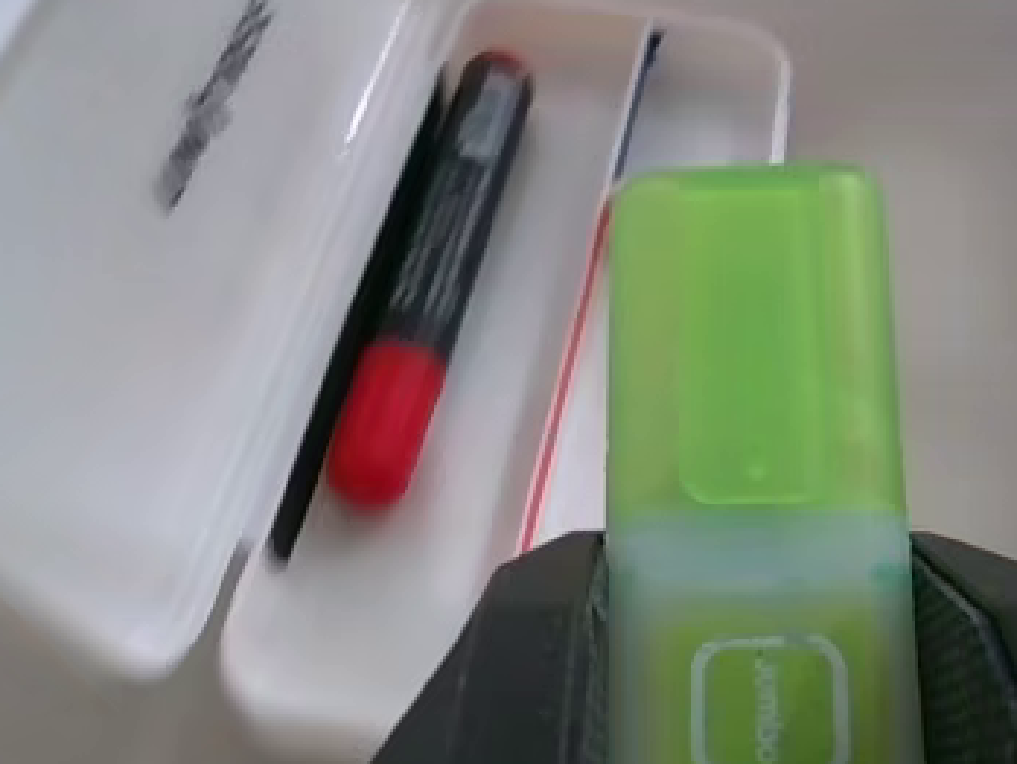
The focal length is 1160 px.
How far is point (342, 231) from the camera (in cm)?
25.4
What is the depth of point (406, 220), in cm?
25.4
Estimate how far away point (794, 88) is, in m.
0.28
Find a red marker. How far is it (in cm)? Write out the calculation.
Pixel: (397, 386)
Edge pixels: (401, 269), (470, 292)
Size in pixels = √((470 - 401)² + (292 - 269)²) = 73 px
Physical size ≈ 1.5 cm
Distance = focal length · physical size / size in pixels = 1160 · 1.5 / 73 = 23.8 cm
